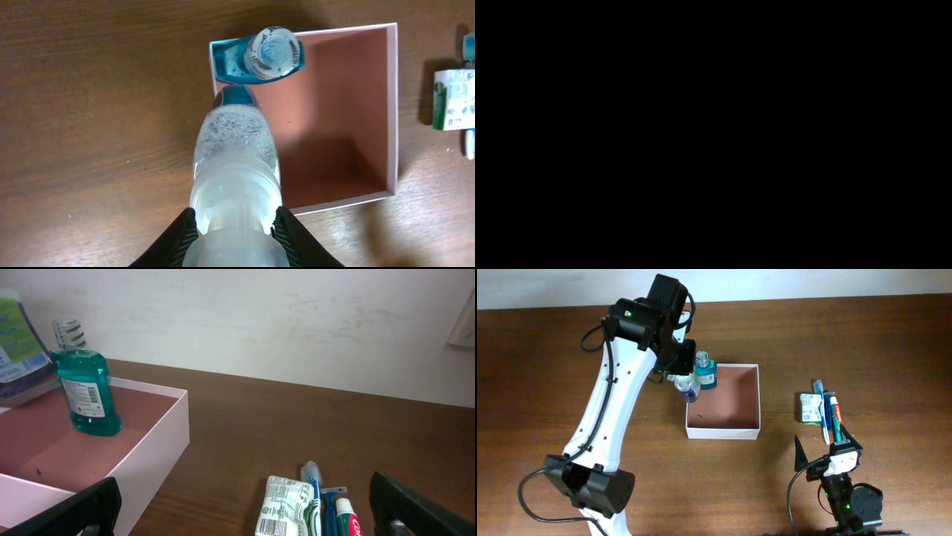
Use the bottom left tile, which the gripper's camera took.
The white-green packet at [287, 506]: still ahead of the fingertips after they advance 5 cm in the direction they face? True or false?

True

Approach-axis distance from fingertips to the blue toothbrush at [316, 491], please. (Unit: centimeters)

Around 14.7 cm forward.

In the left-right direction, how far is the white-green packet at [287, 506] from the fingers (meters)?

0.053 m right, roughly.

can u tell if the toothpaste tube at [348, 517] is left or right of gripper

Right for the toothpaste tube at [348, 517].

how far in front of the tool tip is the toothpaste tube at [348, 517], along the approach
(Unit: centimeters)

It's 11.1 cm.

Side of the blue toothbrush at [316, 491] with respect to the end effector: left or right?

Hmm, right.

